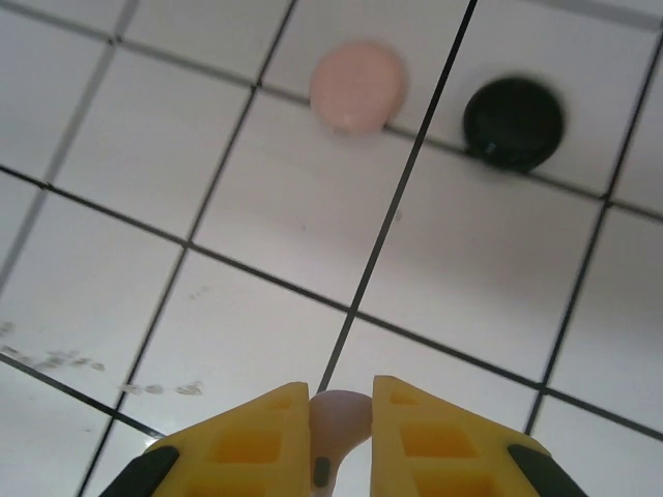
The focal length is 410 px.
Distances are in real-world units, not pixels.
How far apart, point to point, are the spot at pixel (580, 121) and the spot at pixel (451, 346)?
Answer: Approximately 5.4 inches
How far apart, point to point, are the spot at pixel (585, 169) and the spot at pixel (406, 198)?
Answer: Approximately 3.7 inches
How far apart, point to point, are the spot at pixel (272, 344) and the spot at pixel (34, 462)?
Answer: Approximately 5.8 inches
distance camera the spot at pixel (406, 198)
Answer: Approximately 8.6 inches
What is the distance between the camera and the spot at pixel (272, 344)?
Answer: Approximately 8.5 inches
